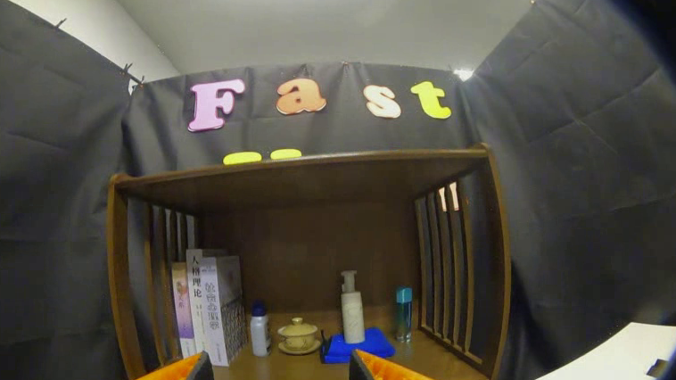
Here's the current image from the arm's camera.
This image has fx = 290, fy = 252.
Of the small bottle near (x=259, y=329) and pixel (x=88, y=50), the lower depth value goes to the small bottle near (x=259, y=329).
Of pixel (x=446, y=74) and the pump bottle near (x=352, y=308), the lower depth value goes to the pump bottle near (x=352, y=308).
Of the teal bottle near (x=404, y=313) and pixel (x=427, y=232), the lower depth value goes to the teal bottle near (x=404, y=313).
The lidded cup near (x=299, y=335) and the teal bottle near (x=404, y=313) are 22.7 cm apart.
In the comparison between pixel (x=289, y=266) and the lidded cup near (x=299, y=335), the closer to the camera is the lidded cup near (x=299, y=335).
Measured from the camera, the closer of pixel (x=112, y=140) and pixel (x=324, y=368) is pixel (x=324, y=368).
